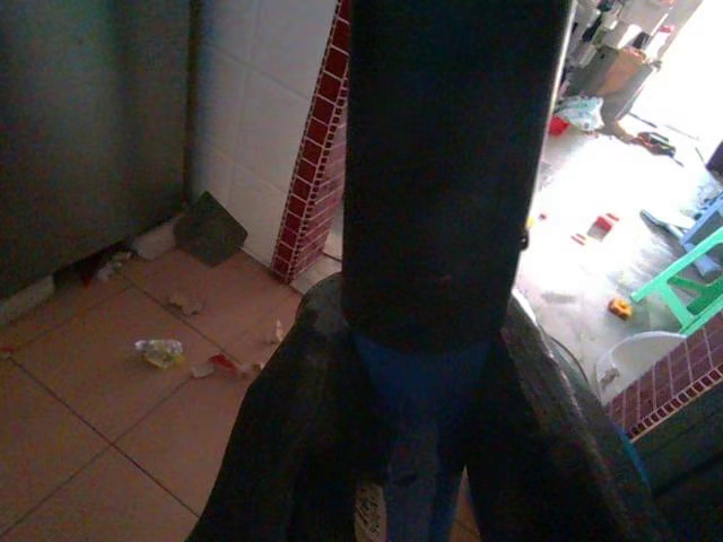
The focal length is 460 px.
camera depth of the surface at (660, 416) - 37.8 in
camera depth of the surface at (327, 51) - 35.1 in
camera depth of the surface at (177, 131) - 41.0 in
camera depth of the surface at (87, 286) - 40.3 in
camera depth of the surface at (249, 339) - 41.6 in
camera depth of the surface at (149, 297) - 41.5 in
